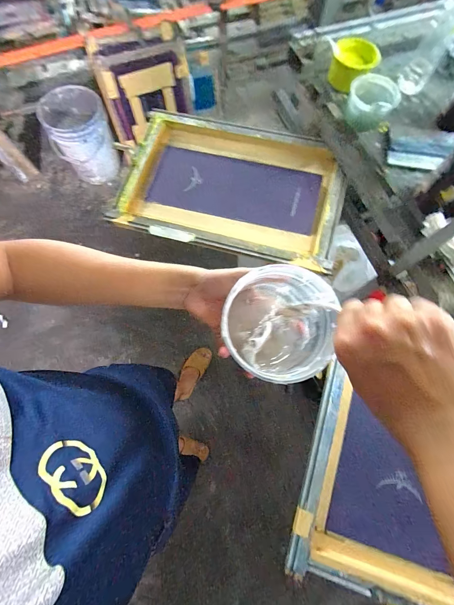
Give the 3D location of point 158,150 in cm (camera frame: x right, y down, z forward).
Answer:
(-22.6, -49.9, 93.2)

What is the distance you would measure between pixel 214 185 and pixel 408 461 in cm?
89.7

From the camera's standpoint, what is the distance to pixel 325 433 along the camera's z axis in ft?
2.065

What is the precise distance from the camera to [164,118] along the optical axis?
923 millimetres

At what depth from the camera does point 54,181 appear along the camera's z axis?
1.741m

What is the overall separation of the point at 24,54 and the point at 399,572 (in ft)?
7.906

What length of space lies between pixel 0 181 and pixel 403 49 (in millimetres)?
2142

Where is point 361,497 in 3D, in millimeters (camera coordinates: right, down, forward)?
(308, 450, 628)

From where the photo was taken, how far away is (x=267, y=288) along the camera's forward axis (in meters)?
0.375

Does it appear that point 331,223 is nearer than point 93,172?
Yes

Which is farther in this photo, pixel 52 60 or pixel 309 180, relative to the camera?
pixel 52 60

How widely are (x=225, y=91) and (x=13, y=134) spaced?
141.1cm

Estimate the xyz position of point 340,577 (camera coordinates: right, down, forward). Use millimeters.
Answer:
(233, 570, 558)

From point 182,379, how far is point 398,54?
1422 millimetres

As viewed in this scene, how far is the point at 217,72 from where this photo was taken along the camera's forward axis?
1795 mm

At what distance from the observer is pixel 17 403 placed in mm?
254

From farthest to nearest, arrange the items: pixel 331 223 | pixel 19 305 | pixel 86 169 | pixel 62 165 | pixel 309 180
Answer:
pixel 62 165 > pixel 86 169 > pixel 19 305 > pixel 309 180 > pixel 331 223

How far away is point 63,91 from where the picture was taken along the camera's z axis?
1569mm

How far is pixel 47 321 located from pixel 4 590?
155.0cm

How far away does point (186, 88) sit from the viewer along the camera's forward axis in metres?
1.530

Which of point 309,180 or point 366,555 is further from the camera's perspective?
point 309,180

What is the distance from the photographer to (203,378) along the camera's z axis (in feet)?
4.504

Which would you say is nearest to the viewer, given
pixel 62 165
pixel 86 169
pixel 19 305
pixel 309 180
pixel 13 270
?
pixel 13 270
